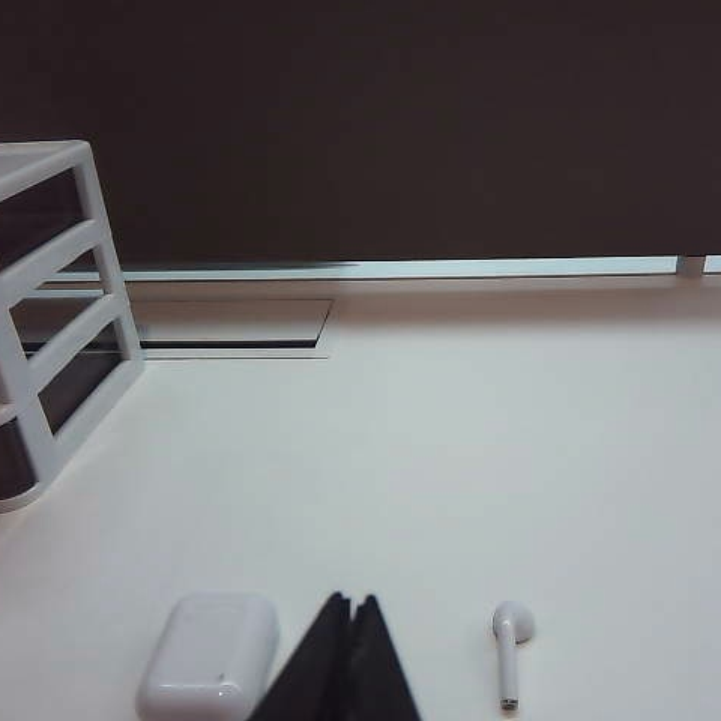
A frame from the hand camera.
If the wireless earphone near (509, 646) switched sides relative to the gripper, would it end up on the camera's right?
no
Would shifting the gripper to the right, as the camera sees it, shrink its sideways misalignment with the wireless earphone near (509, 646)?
yes
